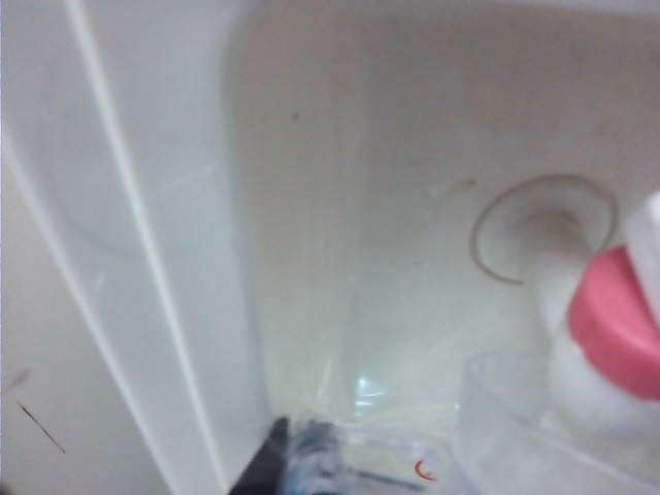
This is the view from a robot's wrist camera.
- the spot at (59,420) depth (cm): 20.4
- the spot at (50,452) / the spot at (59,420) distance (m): 0.020
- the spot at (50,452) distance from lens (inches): 8.3
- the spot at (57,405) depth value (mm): 201
